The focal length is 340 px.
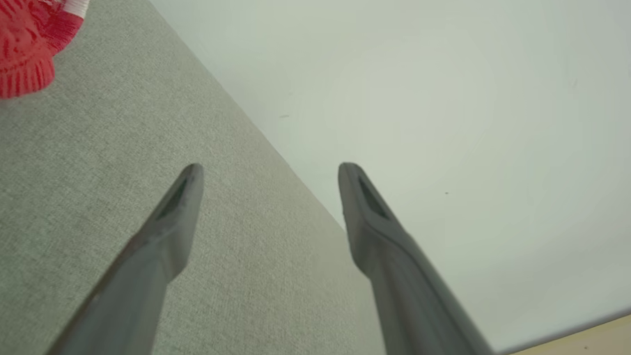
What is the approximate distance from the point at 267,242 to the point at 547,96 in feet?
2.14

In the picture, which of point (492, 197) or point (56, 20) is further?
point (492, 197)

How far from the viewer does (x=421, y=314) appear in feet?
0.22

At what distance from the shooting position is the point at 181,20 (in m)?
0.50

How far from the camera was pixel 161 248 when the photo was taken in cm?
7.7

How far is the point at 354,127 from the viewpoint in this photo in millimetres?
677

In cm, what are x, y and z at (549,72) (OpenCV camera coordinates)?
(42.2, -19.3, 65.9)

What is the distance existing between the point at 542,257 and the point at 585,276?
7.72 inches

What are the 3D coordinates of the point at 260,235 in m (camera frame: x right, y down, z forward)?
(-0.047, 0.049, 0.293)

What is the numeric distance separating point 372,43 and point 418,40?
7.6cm

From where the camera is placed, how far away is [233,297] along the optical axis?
23.1 centimetres

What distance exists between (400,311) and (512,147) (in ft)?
2.61

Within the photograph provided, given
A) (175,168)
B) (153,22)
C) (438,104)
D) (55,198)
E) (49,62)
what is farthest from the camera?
(438,104)

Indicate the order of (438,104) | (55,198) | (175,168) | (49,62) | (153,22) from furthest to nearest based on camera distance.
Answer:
(438,104) > (153,22) > (175,168) > (55,198) > (49,62)

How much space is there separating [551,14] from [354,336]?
59.8 cm

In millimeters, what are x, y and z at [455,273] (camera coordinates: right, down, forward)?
(372, 255, 1014)

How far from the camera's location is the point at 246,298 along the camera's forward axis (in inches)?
9.56

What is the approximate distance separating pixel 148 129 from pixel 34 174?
89mm

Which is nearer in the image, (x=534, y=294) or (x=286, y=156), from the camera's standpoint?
(x=286, y=156)

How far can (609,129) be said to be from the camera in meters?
0.77

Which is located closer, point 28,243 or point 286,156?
point 28,243

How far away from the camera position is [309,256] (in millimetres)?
365

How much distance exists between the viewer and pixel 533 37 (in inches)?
24.09
